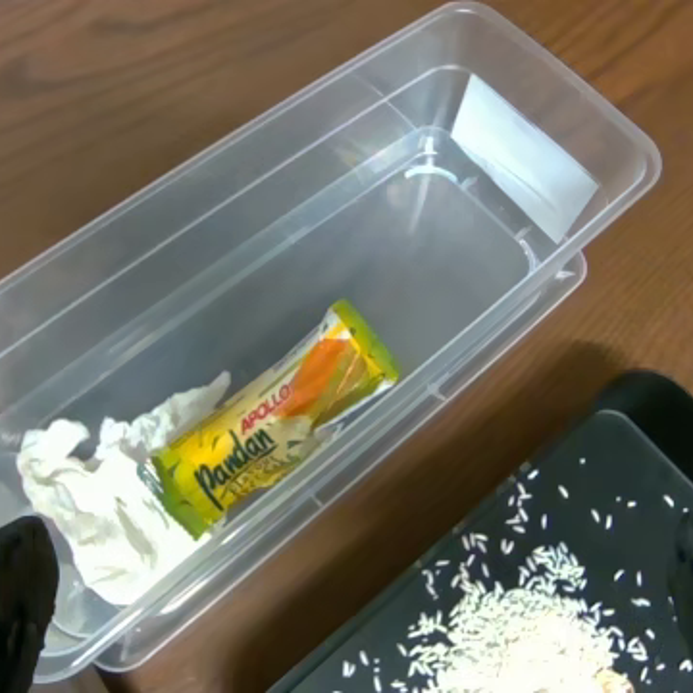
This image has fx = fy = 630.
Projected onto the approach axis, the distance from the fingertips to the small yellow-green printed snack wrapper comes to 184 millimetres.
The horizontal offset in the image from the tool tip to the small yellow-green printed snack wrapper is 47 millimetres left.
